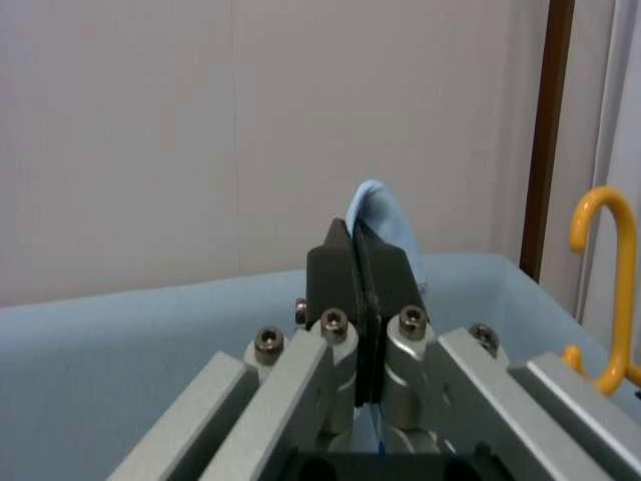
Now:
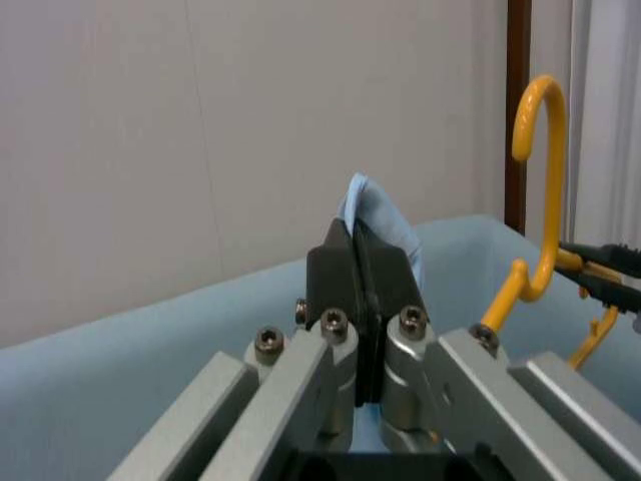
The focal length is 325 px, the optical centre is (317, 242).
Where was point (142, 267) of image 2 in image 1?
[160, 249]
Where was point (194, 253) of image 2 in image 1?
[211, 244]
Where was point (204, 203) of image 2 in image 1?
[226, 198]
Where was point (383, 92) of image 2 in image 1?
[409, 117]
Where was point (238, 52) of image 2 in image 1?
[273, 57]
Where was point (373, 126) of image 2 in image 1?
[396, 149]
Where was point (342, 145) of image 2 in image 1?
[364, 163]
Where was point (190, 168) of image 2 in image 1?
[216, 162]
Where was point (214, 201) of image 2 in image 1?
[235, 197]
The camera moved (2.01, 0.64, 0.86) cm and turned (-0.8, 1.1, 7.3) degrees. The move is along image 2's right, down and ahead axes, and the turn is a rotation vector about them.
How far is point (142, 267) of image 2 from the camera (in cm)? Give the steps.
Same point in image 1: (160, 249)
Lens distortion: small
With the camera's turn undone = (160, 249) rotated by (0.8, -1.1, -7.3) degrees = (154, 265)
Shift in x = 154 - 142 = 12 px
Pixels from centre = 154 - 317 = -163 px
Depth = (focal length * move right - pixels from centre * move ahead) / shift = (325 * 2.01 - (-163) * 0.86) / 12 = (653.25 - (-140.18)) / 12 = 793.43 / 12 = 66.1 cm
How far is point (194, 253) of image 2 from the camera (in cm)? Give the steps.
Same point in image 1: (211, 244)
Lens distortion: small
With the camera's turn undone = (211, 244) rotated by (0.8, -1.1, -7.3) degrees = (205, 253)
Shift in x = 205 - 194 = 11 px
Pixels from centre = 205 - 317 = -112 px
Depth = (focal length * move right - pixels from centre * move ahead) / shift = (325 * 2.01 - (-112) * 0.86) / 11 = (653.25 - (-96.32)) / 11 = 749.57 / 11 = 68.1 cm
